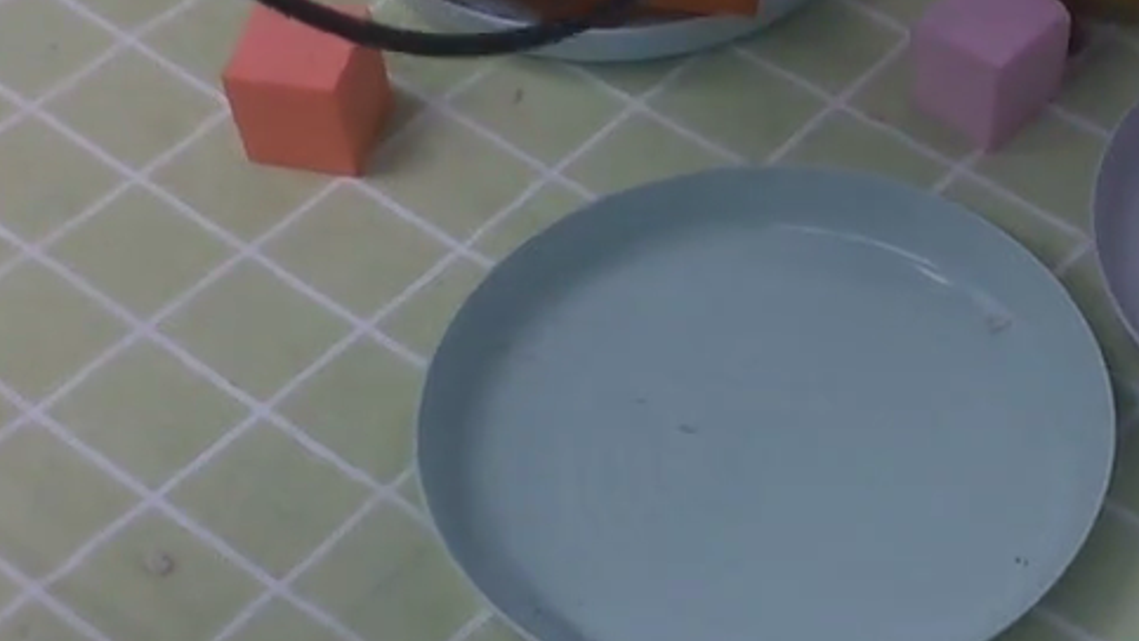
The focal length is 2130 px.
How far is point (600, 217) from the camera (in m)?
0.614
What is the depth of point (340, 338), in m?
0.610
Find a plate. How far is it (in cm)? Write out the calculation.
Pixel: (765, 420)
Endpoints: (416, 441), (1114, 441)
Size in the image = 1114 - 416 = 698 px
Actual size ≈ 18.6 cm
Distance from the camera = focal length × actual size / size in the image = 2130 × 18.6 / 698 = 56.8 cm
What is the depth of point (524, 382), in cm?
59.5
